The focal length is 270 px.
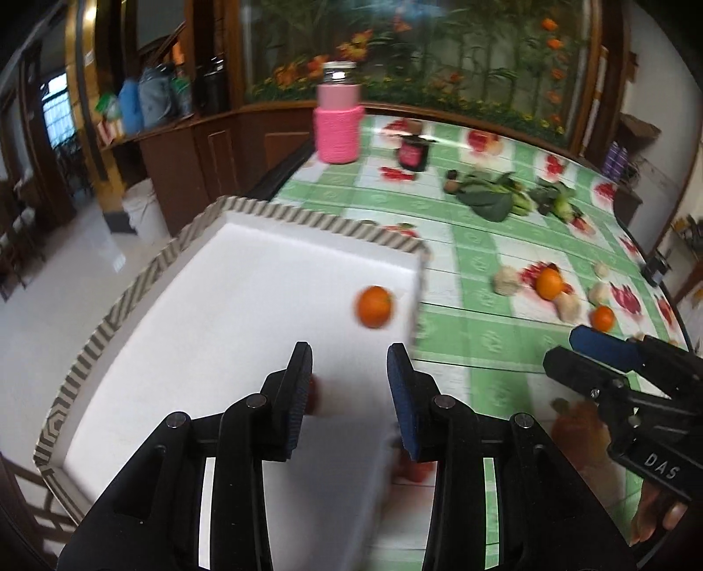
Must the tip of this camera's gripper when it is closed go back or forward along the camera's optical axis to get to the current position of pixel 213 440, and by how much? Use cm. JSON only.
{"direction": "back", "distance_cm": 6.5}

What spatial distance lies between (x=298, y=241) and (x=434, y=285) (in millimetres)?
144

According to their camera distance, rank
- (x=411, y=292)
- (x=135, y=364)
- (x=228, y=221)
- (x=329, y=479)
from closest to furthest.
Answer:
(x=329, y=479) → (x=135, y=364) → (x=411, y=292) → (x=228, y=221)

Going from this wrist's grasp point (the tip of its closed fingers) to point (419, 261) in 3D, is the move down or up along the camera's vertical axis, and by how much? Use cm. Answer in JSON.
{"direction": "up", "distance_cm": 5.9}

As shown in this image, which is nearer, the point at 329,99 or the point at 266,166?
the point at 329,99

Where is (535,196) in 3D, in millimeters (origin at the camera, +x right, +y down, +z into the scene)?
(355, -172, 404)

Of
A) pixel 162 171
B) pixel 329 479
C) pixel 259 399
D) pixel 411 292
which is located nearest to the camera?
pixel 259 399

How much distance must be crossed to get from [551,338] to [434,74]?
4.253 ft

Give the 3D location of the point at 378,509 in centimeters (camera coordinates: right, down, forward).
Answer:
(1.9, 13.5, 12.3)

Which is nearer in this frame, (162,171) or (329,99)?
(329,99)

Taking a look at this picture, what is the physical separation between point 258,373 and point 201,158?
1.36 meters

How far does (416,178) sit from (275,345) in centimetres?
36.3

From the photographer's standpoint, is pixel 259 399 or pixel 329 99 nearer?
pixel 259 399

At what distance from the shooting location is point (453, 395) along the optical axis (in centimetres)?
17.7

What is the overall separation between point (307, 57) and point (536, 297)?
1321 millimetres

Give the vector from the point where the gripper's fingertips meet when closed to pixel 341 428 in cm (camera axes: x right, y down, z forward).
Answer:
(-0.4, 5.6, 2.7)

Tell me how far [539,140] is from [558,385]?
142.7 centimetres

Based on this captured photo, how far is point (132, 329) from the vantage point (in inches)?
6.95

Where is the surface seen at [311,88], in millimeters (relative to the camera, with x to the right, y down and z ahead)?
(-171, -931, 1017)

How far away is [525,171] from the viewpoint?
48.7 cm

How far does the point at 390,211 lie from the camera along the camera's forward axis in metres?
0.34

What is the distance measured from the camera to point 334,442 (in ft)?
0.49

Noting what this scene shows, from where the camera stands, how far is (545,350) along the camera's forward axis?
0.20 meters

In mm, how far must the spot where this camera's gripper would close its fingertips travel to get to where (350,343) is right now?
72

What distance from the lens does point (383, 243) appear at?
9.99 inches

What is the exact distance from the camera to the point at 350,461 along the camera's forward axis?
0.14 meters

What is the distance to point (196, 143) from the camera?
1.05 metres
